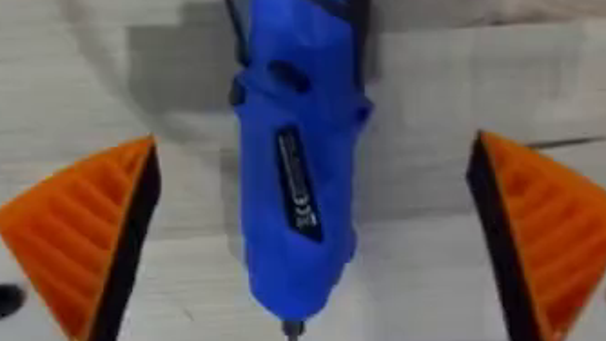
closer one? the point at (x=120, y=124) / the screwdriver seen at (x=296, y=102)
The screwdriver seen at (x=296, y=102).
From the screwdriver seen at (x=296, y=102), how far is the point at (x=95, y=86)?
Around 92 millimetres.
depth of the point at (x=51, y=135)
Around 286 millimetres.
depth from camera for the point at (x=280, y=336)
Around 342 millimetres.
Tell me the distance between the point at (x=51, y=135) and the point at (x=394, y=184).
Around 154 millimetres.
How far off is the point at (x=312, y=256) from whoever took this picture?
Around 270 millimetres.
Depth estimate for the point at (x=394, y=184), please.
Around 308 millimetres.
